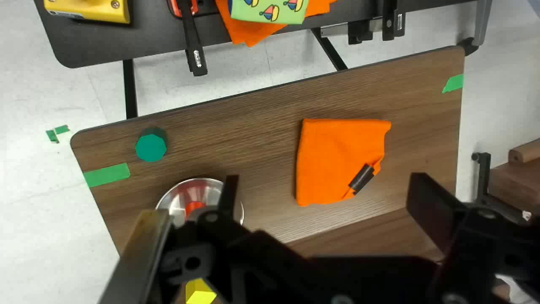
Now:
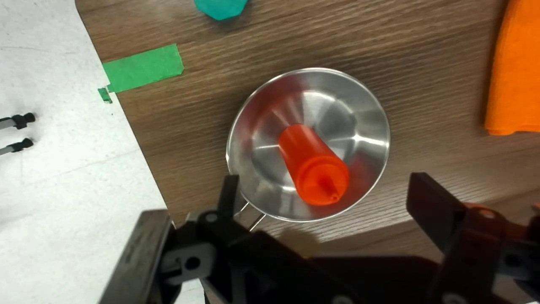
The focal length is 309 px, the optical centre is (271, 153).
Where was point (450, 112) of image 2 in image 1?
[280, 193]
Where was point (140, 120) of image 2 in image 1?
[103, 201]
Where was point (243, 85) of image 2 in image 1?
[164, 182]
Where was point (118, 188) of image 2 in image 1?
[60, 216]
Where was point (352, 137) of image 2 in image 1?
hidden
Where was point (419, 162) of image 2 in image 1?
[266, 218]
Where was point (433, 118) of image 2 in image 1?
[271, 196]
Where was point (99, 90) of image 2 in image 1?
[47, 132]
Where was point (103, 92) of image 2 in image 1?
[50, 133]
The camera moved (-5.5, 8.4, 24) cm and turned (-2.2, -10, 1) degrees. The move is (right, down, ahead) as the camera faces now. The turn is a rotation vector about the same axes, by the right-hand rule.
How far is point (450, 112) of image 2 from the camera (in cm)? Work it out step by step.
In image 1: (280, 193)
Lens distortion: small
Corrected for the turn = (280, 193) rotated by (2.2, 10, -1) degrees = (335, 181)
Shift in x = 335 − 450 = -115 px
Pixels from centre = 335 − 271 = 64 px
Depth = (focal length × move right − pixels from centre × move ahead) / shift = (309 × (-5.5) − 64 × 24) / (-115) = (-1699.5 − 1536) / (-115) = -3235.5 / (-115) = 28.1 cm
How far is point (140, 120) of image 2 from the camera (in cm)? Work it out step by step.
In image 1: (103, 201)
Lens distortion: small
Corrected for the turn = (103, 201) rotated by (2.2, 10, -1) degrees = (169, 188)
Shift in y = 188 − 120 = 68 px
Pixels from centre = 188 − 153 = 35 px
Depth = (focal length × move down − pixels from centre × move ahead) / shift = (309 × 8.4 − 35 × 24) / 68 = (2595.6 − 840) / 68 = 1755.6 / 68 = 25.8 cm
